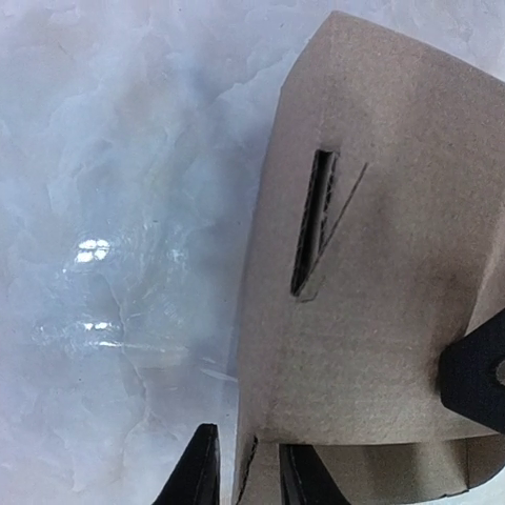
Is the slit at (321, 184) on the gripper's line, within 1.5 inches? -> No.
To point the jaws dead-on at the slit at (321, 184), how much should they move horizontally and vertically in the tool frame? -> Right by 0.6 inches and up by 2.7 inches.
